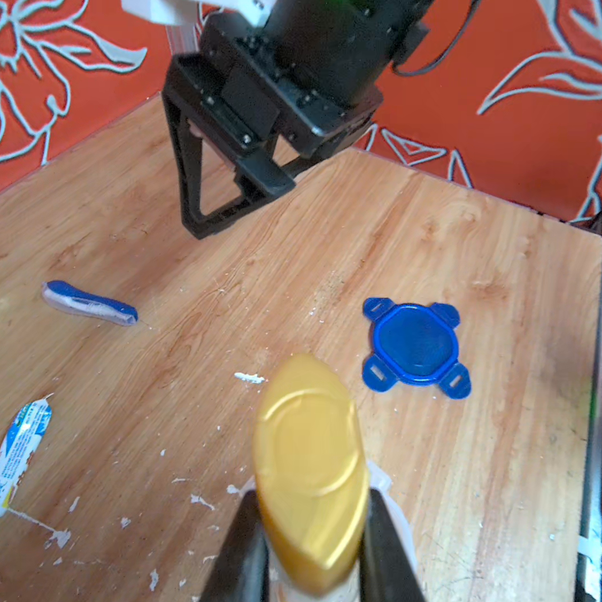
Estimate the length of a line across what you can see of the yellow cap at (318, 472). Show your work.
Physical size ~ 2.3 cm
Edge pixels: (256, 482), (366, 466)
Size in pixels = sqrt((366 - 256)**2 + (482 - 466)**2) = 111 px
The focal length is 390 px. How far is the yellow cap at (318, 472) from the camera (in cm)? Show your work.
Distance = focal length * physical size / size in pixels = 390 * 2.3 / 111 = 8.1 cm
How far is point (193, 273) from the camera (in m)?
0.43
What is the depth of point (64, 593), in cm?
26.4
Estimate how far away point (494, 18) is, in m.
0.48
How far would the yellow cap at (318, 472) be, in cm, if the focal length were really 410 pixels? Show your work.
Distance = focal length * physical size / size in pixels = 410 * 2.3 / 111 = 8.5 cm
